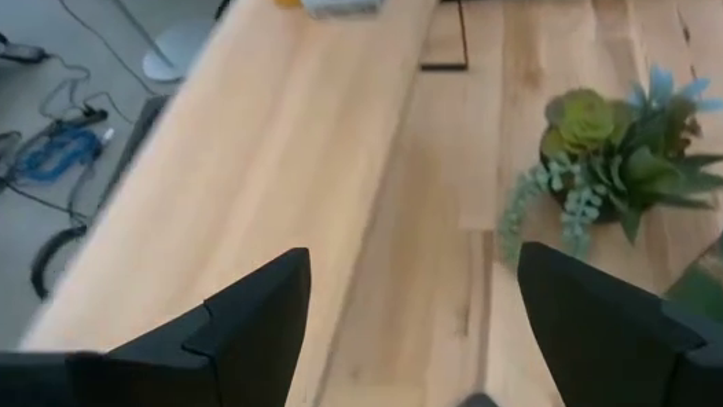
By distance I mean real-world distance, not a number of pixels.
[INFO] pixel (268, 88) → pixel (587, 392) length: 31.0 cm
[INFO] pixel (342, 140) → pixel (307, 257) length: 19.5 cm
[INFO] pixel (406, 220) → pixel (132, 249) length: 23.0 cm
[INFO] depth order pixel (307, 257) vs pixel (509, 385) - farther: pixel (509, 385)
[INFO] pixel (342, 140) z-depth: 29.4 cm
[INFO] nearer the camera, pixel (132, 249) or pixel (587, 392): pixel (587, 392)
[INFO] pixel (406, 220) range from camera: 42.1 cm
